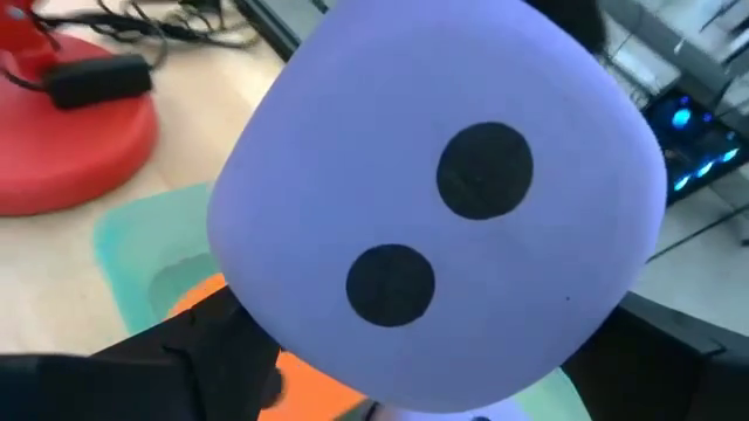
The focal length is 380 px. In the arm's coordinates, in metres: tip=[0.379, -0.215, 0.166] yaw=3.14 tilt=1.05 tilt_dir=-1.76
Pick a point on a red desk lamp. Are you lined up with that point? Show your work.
Red desk lamp: pixel (74, 151)
Going straight down, the gripper lands at: (415, 275)
Gap right in the image ≈ -0.173 m
Gap up in the image ≈ 0.124 m
Image right, in the arm's axes = (cos(yaw), sin(yaw)) = (cos(3.14), sin(3.14)) = (-1.000, 0.002)
Image up, in the arm's axes = (-sin(yaw), cos(yaw)) = (-0.002, -1.000)
Move = gap right * image right + gap up * image up = -0.173 * (-1.000, 0.002) + 0.124 * (-0.002, -1.000) = (0.173, -0.124) m
Target = tip + move = (0.379, -0.215) + (0.173, -0.124) = (0.552, -0.339) m
Distance to move = sqrt(0.173^2 + (-0.124)^2) = 0.213 m
Lined up (within 0.02 m)? 0.213 >= 0.02, so no
